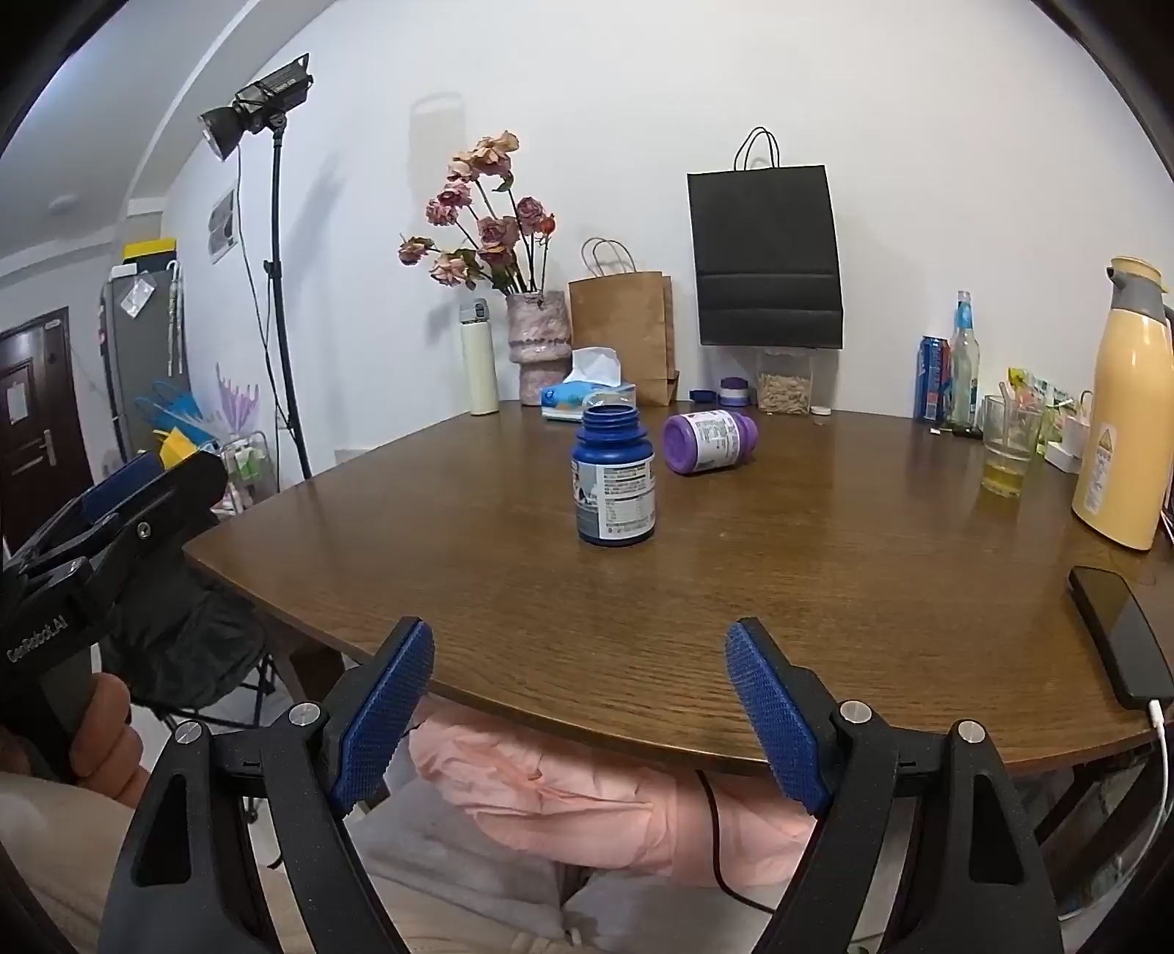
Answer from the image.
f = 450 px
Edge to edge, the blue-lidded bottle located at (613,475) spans 6.0 cm.
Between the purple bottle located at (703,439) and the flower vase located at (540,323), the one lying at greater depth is the flower vase.
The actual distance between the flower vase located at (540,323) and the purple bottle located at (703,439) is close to 53.1 cm.
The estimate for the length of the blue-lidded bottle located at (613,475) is 10.4 cm.
